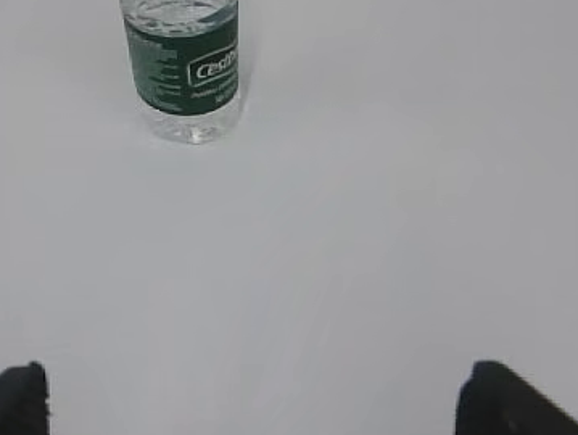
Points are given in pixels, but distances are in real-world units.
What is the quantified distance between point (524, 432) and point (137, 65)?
36.0cm

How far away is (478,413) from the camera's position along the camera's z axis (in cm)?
10.8

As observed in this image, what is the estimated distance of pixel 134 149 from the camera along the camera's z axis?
45.3 cm

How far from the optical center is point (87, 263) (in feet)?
1.32

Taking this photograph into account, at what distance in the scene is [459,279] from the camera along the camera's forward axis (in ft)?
1.32

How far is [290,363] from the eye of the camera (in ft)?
1.22

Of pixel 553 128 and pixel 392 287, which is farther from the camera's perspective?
pixel 553 128

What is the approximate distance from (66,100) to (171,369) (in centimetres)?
19.6

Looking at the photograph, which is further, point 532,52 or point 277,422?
point 532,52

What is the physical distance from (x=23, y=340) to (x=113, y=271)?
0.182ft

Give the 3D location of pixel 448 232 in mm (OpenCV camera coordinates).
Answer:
(84, 8, 419)

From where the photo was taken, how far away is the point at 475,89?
1.597 ft

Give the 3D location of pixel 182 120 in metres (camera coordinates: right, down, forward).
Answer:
(-0.059, -0.054, 0.436)

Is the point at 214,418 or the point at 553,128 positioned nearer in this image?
the point at 214,418

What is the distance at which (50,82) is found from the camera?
48.5 cm

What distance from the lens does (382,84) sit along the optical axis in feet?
1.60

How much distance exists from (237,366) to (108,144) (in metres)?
0.16

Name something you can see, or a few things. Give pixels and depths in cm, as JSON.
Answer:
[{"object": "bottle", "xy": [179, 12], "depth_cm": 38.8}]
